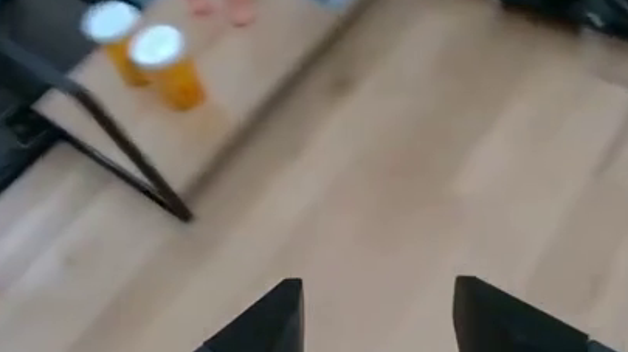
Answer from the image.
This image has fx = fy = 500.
**Question:** What move do the gripper fingers need, in their own frame, to reach the white cap located at (110, 19)? Answer in a sentence.
**Answer:** The displacement from the fingertips to the white cap located at (110, 19) in the end-effector frame is 0.211 m left, 0.063 m up and 0.366 m forward.

**Question:** how far left right up down to get on the small orange medicine bottle located at (158, 45)
Answer in a sentence.
**Answer:** Before approaching the small orange medicine bottle located at (158, 45), the arm must first move 0.167 m left and 0.042 m up.

**Question:** Range to the small orange medicine bottle located at (158, 45)? Answer in a sentence.
**Answer:** Seen from the camera, the small orange medicine bottle located at (158, 45) lies at a depth of 0.423 m.

